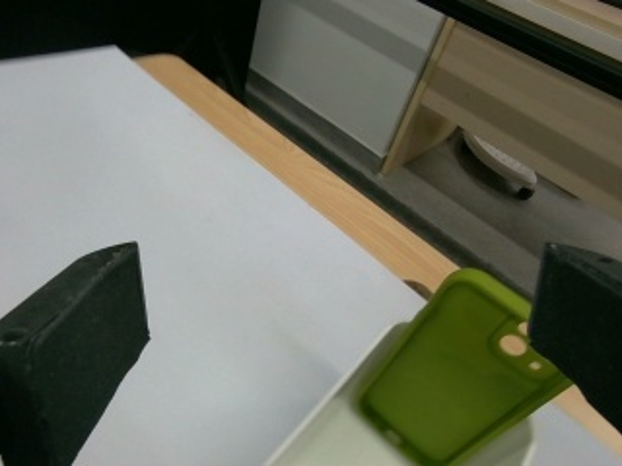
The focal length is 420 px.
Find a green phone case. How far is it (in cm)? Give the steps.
Pixel: (463, 379)
Edges: (416, 318), (501, 431)
Size in the image = √((501 - 416)² + (431 - 318)²) = 141 px
Real size ≈ 8.0 cm
Distance from the camera = focal length · real size / size in the image = 420 · 8.0 / 141 = 23.8 cm
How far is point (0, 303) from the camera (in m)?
0.31
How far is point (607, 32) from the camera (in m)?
1.04
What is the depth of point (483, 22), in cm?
90.3
